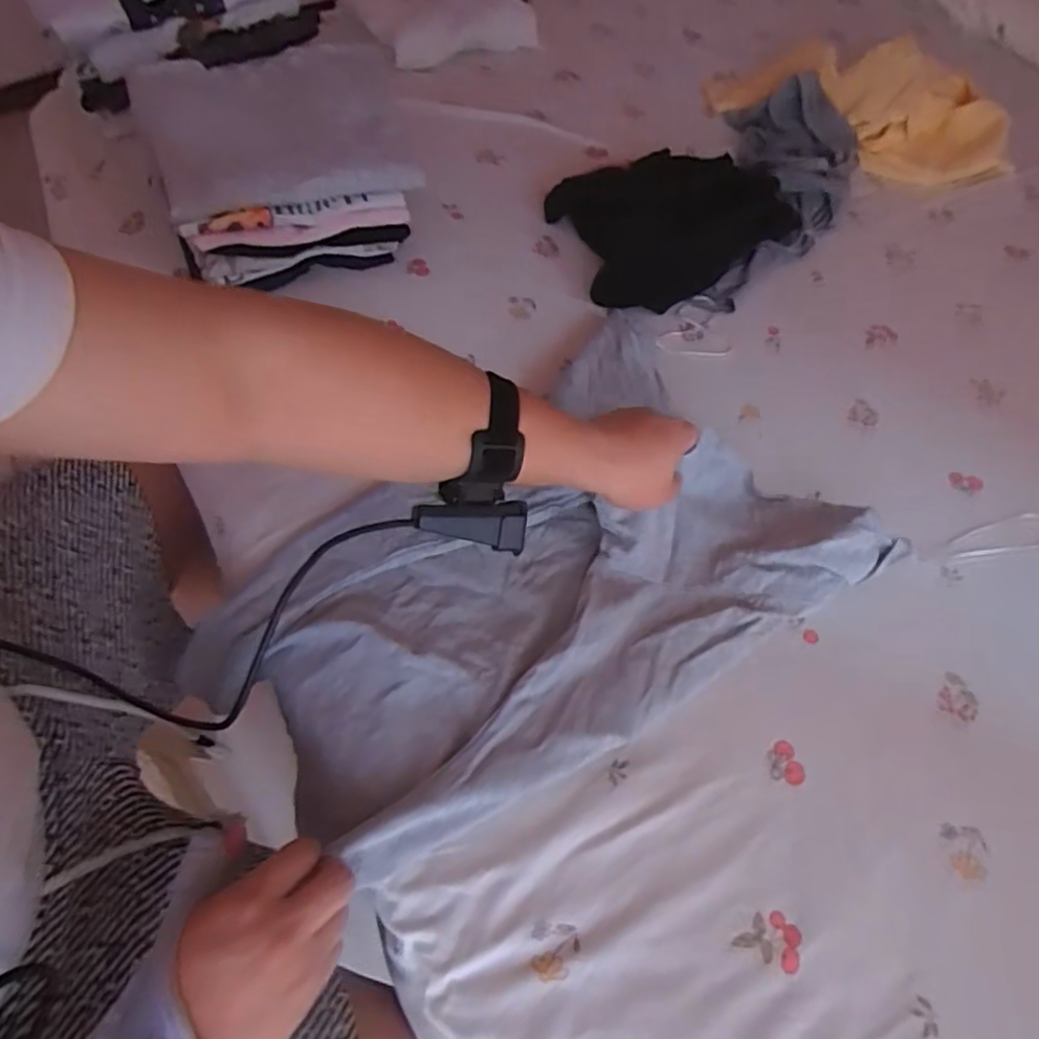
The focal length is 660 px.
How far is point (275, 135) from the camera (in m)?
0.641
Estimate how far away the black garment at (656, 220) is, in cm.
73.3
